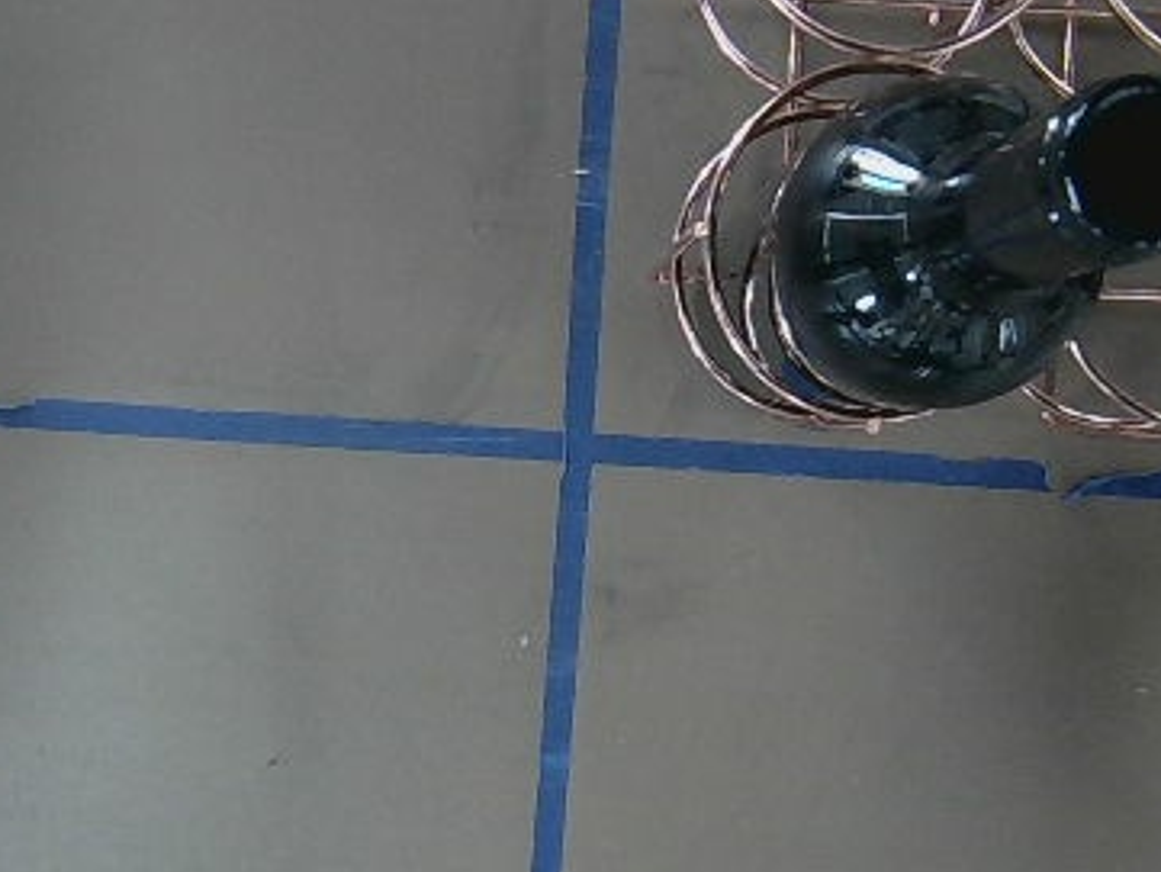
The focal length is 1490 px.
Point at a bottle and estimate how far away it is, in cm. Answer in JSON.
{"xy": [950, 226], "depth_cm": 27.9}
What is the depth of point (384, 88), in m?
0.467
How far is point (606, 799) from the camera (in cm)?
49.4
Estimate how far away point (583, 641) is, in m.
0.488
